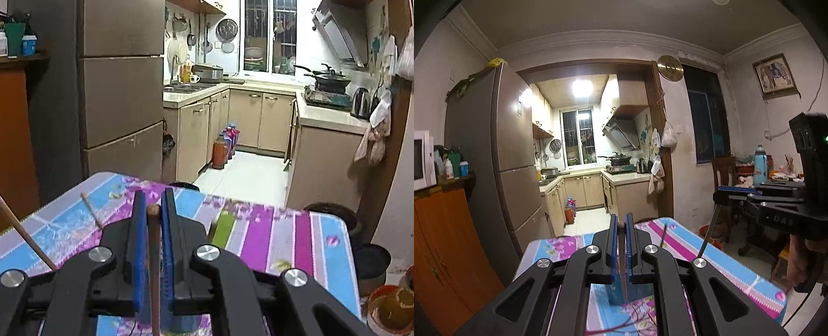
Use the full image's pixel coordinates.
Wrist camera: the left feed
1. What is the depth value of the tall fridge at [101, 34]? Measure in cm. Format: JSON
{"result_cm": 90.3}
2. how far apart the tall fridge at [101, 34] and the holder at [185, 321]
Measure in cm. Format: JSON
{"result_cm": 96.3}
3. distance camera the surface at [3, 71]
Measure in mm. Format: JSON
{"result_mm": 778}
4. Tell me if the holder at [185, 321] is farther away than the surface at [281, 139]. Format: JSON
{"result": false}
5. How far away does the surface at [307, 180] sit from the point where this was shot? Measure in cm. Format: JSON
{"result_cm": 175.1}
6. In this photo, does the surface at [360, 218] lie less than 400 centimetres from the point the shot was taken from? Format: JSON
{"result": true}
